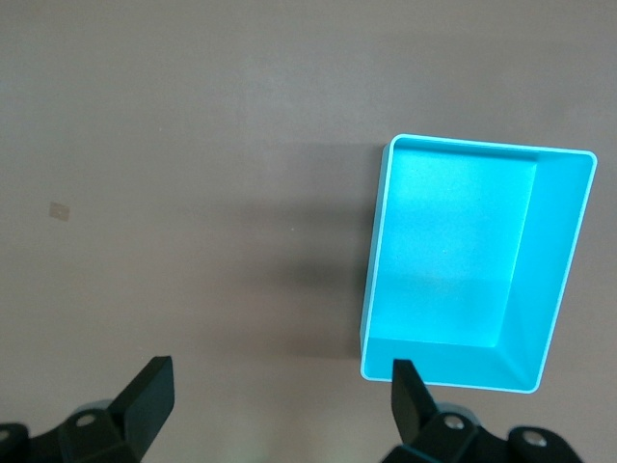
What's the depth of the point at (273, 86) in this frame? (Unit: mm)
510 mm
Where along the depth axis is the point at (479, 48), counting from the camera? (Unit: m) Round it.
0.49 m
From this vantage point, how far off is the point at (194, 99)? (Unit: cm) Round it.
52 cm
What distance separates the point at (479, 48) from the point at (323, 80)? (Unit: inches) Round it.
8 in
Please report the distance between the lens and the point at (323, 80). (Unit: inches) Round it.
20 in
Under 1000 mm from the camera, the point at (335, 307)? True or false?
true
